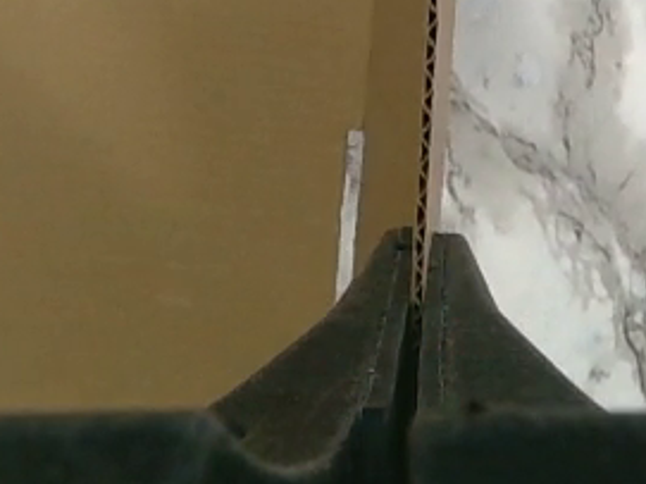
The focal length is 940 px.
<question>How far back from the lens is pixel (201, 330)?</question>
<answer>261 mm</answer>
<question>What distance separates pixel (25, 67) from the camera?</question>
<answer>244 mm</answer>
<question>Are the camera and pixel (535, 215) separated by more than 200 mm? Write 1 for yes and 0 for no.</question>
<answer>1</answer>
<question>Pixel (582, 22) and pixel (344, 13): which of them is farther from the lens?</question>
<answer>pixel (582, 22)</answer>
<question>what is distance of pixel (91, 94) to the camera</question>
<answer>244 mm</answer>
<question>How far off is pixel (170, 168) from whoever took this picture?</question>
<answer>248 mm</answer>
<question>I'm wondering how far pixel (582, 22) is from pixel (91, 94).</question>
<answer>201 mm</answer>
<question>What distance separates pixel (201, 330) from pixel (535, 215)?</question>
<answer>156 mm</answer>
